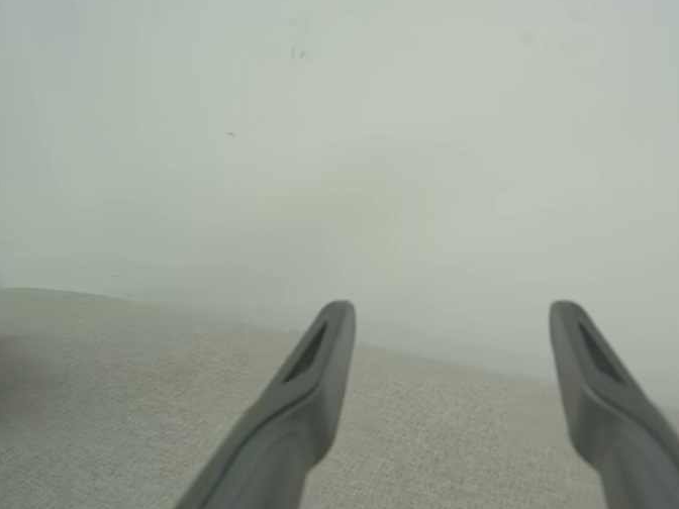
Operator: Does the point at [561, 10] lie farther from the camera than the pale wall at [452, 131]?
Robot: No.
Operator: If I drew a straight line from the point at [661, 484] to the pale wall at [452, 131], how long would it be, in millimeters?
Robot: 499 mm.
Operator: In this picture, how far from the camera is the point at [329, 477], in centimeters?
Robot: 28 cm.
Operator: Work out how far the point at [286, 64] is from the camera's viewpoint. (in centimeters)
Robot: 60 cm.
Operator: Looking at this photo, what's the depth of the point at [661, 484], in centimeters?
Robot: 6 cm.
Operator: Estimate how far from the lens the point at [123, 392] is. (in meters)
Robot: 0.39 m.
